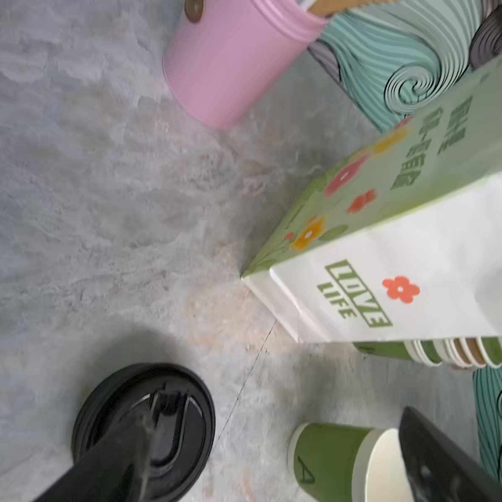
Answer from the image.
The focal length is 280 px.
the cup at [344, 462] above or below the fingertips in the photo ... below
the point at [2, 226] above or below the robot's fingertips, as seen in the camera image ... above
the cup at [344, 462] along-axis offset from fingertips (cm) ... 8
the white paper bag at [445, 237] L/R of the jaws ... right
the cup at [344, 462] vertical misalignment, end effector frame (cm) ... down by 18
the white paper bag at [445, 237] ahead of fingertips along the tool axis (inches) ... 4
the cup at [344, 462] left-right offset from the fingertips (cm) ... right by 6
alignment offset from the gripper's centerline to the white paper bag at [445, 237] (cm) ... right by 10, up by 2
